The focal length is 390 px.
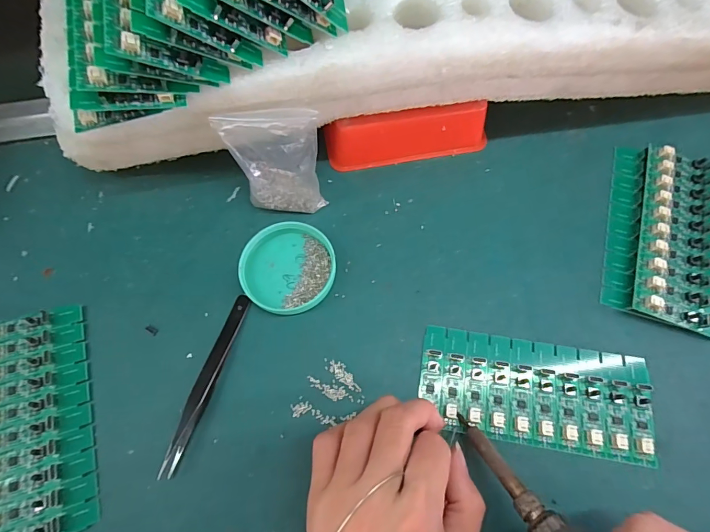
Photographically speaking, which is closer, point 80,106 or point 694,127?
point 80,106

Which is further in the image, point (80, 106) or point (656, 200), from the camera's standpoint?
point (656, 200)

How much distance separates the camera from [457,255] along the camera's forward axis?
0.283 metres

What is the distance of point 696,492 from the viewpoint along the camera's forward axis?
0.720 feet

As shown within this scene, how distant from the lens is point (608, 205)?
293mm

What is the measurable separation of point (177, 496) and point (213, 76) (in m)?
0.248

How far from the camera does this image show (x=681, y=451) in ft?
0.750

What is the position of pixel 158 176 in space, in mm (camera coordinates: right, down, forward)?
(-163, -74, 320)

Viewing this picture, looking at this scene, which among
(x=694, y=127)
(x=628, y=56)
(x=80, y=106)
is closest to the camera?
(x=80, y=106)

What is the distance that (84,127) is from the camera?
239 mm

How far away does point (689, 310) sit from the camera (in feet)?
0.823

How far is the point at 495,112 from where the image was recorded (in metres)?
0.319

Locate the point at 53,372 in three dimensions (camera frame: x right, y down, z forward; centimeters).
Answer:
(-19.6, 6.9, 25.1)

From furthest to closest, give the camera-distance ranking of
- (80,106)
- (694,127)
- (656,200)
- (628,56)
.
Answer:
(694,127), (656,200), (628,56), (80,106)

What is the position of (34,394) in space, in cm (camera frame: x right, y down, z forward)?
(-20.2, 8.1, 24.3)

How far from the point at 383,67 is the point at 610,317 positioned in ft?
0.727

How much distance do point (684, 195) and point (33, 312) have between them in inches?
18.61

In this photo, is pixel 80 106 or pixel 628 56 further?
pixel 628 56

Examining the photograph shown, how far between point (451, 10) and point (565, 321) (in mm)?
211

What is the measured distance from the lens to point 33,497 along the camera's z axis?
0.723 ft

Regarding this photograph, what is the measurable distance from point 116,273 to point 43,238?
0.076 meters

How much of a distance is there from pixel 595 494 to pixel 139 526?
262 millimetres

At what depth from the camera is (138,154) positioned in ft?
0.971
